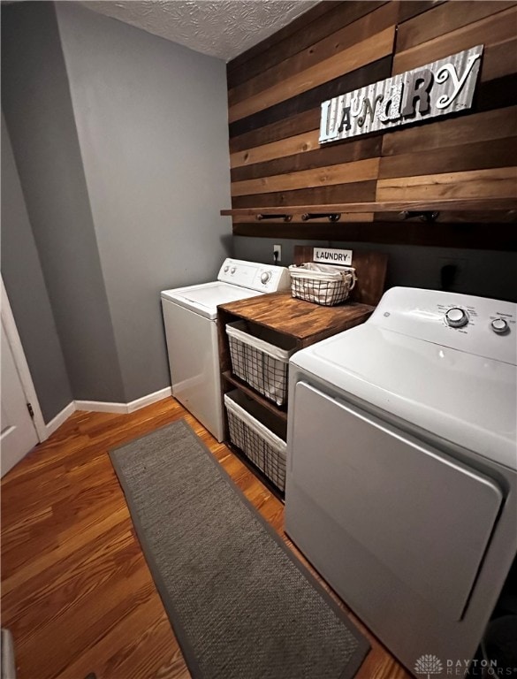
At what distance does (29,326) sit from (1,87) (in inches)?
49.3

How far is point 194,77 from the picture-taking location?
75.3 inches

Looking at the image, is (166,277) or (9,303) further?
(166,277)

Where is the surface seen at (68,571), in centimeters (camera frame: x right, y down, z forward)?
(-79, 97, 123)

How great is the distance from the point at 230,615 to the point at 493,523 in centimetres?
98

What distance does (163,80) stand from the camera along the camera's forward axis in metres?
1.79

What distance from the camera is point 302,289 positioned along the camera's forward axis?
61.5 inches

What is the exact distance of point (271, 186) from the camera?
197 centimetres

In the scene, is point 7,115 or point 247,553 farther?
point 7,115

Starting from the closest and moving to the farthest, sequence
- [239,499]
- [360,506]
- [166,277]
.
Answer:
[360,506] < [239,499] < [166,277]

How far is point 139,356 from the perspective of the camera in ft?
7.02

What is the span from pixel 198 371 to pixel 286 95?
1.73 meters

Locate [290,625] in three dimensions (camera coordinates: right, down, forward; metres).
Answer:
(0.11, 1.02, 1.05)

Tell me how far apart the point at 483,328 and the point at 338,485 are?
72 cm

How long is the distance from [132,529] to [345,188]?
201 cm

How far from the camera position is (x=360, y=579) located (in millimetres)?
998

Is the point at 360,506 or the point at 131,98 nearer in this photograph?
the point at 360,506

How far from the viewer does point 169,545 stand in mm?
1310

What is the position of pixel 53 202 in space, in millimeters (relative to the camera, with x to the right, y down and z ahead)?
(-1188, -791, 1706)

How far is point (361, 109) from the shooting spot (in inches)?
54.4

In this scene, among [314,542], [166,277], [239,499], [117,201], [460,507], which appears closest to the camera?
[460,507]

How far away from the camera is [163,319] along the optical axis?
7.18 feet

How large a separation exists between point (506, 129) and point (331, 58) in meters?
0.94
